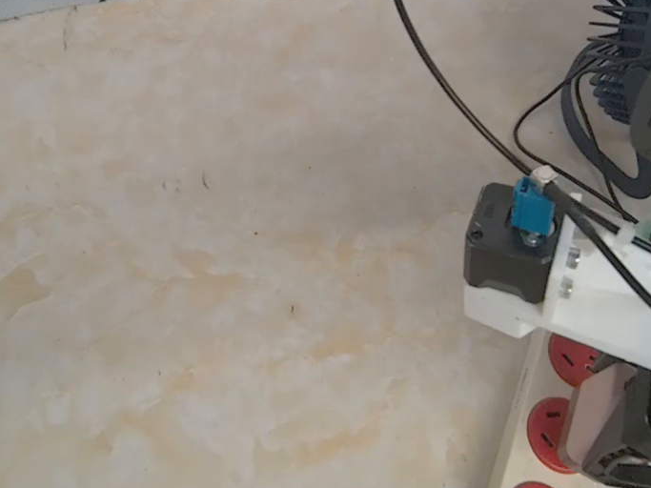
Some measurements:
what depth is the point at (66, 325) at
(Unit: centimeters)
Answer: 39.3 cm.
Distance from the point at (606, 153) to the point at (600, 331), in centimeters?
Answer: 27.4 cm.
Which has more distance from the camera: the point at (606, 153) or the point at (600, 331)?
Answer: The point at (606, 153).
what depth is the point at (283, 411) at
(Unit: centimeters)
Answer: 37.8 cm.
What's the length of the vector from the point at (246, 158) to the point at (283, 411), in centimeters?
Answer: 16.3 cm.
